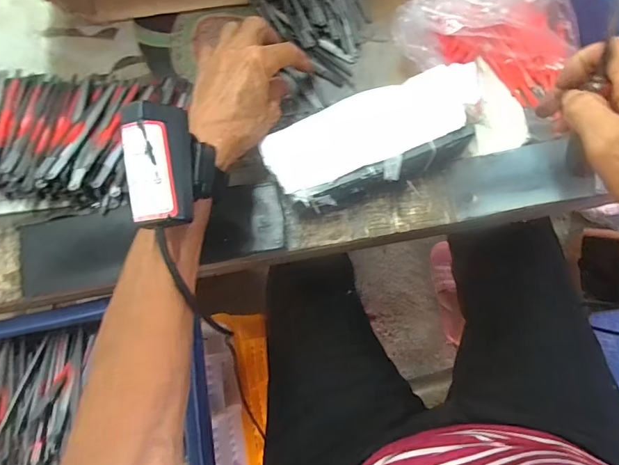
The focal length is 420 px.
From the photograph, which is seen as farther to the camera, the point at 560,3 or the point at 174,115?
the point at 560,3

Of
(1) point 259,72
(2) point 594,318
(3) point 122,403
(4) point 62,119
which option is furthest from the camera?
(2) point 594,318

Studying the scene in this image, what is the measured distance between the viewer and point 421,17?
0.326 m

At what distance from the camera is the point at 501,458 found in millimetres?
307

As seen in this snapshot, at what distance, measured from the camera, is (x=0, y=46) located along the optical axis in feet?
1.341

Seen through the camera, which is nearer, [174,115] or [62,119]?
[174,115]

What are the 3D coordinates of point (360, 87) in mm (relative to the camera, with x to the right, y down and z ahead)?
(47, -131, 373)

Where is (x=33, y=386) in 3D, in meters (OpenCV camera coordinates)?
(-0.253, 0.142, 0.411)

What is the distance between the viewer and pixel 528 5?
0.322 m

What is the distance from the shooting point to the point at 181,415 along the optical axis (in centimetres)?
26.3

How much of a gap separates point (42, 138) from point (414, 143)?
0.985ft

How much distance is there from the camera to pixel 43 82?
387mm

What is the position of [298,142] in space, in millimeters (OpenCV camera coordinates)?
(-8, -70, 324)

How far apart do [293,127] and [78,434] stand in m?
0.234

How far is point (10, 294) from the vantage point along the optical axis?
362 mm

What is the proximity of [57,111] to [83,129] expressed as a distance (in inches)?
1.33

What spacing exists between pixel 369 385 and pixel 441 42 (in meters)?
0.347

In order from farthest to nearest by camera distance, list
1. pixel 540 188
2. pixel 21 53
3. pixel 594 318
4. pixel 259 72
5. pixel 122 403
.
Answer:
pixel 594 318, pixel 21 53, pixel 540 188, pixel 259 72, pixel 122 403

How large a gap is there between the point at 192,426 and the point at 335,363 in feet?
0.528

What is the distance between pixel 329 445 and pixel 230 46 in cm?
36.1

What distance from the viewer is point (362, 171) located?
0.312m

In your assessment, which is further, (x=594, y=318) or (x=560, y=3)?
(x=594, y=318)

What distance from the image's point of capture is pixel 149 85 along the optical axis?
0.384 metres
